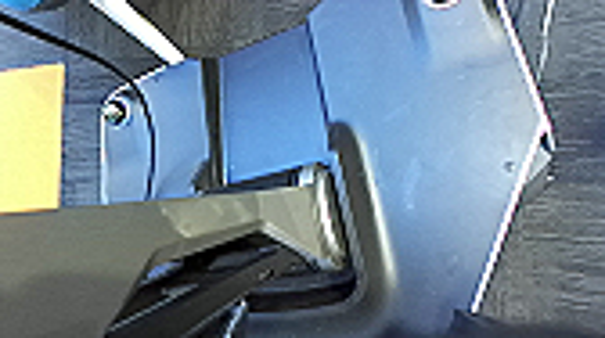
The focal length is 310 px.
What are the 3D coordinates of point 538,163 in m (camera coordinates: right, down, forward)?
(0.272, -0.009, 0.348)

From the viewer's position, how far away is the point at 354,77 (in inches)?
16.91

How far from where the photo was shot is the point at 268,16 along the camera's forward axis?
783 mm

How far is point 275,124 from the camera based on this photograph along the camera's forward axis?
49.5cm

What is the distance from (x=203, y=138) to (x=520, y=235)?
0.599 m

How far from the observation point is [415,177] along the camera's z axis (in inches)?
15.09

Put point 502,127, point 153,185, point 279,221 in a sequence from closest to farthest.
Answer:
point 279,221 → point 502,127 → point 153,185

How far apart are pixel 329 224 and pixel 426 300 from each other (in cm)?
14.9

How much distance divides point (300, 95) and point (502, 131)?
27.4 cm

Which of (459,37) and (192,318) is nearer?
(192,318)

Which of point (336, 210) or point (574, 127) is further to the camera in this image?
point (574, 127)

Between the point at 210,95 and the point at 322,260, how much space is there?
0.353 m

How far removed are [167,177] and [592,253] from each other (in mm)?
748

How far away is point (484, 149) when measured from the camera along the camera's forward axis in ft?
1.188

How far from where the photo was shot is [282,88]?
1.668 ft

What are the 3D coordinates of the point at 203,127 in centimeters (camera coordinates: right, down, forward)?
(-14.6, -7.1, 50.8)

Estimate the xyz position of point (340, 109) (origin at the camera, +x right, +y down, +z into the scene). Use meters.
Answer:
(0.063, -0.085, 0.429)

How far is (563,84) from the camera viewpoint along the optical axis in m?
0.561

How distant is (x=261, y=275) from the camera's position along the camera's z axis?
249 mm

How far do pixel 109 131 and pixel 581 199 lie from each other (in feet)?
2.807

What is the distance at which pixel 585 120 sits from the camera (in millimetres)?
551

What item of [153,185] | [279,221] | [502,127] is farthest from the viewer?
[153,185]

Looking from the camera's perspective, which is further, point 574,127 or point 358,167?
point 574,127
